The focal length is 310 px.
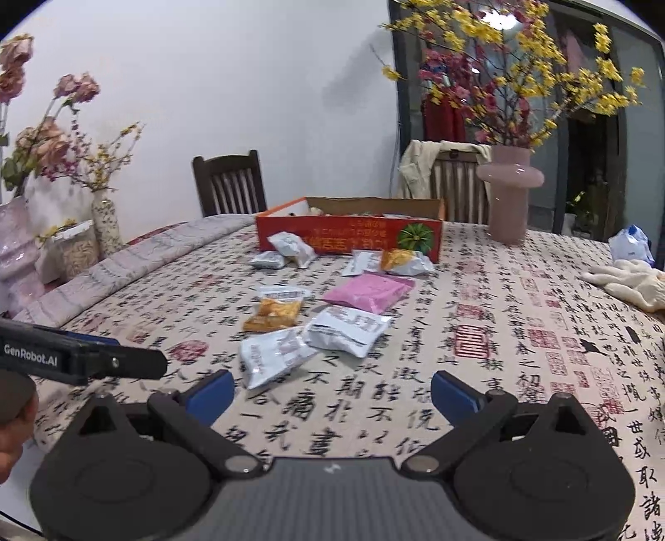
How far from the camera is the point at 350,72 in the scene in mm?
1610

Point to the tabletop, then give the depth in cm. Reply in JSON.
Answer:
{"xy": [506, 333], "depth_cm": 28.1}

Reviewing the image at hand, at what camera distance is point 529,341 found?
0.27 m

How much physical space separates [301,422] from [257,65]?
164.7 cm

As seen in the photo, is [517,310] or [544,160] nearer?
[517,310]

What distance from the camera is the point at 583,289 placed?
1.162 feet

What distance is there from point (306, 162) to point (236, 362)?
183.2cm

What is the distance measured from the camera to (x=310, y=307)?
1.176ft

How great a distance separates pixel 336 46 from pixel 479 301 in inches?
80.60

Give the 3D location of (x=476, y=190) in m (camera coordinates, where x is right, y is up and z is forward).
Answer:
(0.653, 0.500, 1.244)

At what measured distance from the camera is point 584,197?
261.9 centimetres

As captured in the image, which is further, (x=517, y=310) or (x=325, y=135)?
(x=325, y=135)

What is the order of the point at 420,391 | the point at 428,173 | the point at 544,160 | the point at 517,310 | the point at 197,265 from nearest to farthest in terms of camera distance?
the point at 420,391
the point at 517,310
the point at 197,265
the point at 428,173
the point at 544,160

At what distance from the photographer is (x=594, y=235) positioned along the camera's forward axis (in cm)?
261.7

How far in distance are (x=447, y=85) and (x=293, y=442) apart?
648 millimetres

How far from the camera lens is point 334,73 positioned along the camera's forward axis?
1.61m

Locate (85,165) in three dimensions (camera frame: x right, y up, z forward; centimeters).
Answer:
(-63.7, 34.6, 54.1)

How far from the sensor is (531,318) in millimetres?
300
